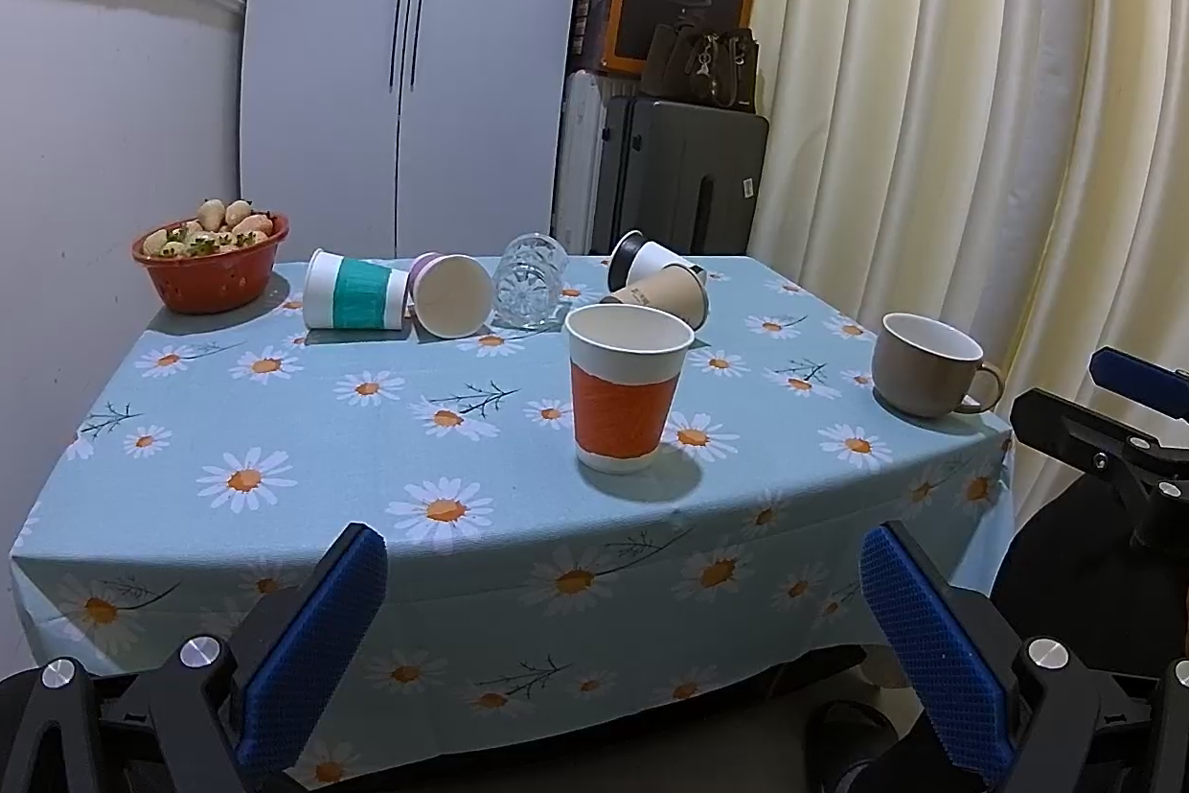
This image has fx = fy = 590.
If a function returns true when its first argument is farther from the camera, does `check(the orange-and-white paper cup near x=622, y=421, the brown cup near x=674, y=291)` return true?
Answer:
no
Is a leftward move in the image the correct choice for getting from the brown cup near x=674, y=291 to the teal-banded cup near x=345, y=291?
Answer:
yes
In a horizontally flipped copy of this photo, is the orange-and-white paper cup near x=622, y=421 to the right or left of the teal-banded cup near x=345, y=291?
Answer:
left
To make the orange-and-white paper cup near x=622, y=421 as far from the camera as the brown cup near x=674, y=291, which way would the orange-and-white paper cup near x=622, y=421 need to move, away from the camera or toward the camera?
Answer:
away from the camera
